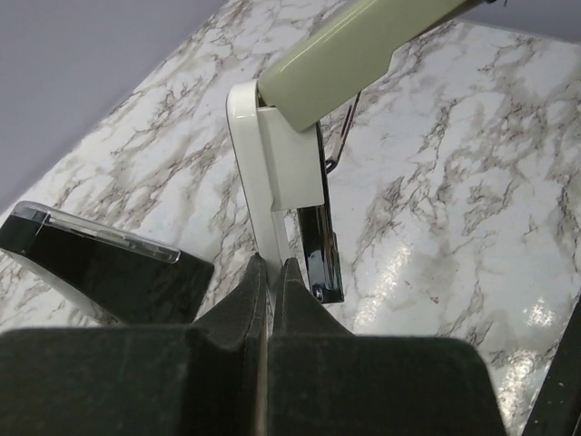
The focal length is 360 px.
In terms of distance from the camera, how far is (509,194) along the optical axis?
1.296 feet

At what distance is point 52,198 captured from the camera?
545 millimetres

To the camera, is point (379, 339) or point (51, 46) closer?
point (379, 339)

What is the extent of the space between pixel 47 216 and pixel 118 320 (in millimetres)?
114

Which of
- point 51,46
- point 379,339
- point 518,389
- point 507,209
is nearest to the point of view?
point 379,339

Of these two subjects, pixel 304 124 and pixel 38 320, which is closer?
pixel 304 124

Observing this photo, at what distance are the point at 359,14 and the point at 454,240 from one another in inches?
12.89

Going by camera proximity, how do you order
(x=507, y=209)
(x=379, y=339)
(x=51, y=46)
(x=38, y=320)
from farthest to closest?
(x=51, y=46)
(x=38, y=320)
(x=507, y=209)
(x=379, y=339)

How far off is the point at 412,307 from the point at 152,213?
355mm

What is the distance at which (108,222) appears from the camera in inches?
19.59

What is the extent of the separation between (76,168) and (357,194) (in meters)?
0.448

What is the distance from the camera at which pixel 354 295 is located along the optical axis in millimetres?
378

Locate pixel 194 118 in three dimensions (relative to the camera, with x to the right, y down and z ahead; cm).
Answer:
(-15.6, -16.5, 56.2)

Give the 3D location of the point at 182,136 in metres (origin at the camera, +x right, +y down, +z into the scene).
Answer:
(-0.172, -0.132, 0.549)

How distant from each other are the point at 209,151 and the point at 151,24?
0.289 meters

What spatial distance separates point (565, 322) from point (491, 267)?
0.076 metres

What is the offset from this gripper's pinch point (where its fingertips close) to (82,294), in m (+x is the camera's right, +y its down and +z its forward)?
(-0.162, 0.039, 0.132)

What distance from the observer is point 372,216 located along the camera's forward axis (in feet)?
1.369

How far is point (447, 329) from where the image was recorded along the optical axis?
344 millimetres

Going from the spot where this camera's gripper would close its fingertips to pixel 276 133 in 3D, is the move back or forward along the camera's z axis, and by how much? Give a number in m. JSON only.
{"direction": "back", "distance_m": 0.027}

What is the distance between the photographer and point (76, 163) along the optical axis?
1.872 feet

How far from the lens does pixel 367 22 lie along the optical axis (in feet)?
0.355

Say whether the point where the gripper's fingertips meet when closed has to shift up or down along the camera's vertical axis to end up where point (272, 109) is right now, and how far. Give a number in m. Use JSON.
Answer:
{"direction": "up", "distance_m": 0.057}

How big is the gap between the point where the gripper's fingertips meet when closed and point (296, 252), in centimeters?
26.7

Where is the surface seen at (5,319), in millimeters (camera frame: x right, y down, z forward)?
(-372, 125, 456)

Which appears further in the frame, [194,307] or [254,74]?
[254,74]

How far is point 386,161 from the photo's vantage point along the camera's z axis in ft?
1.474
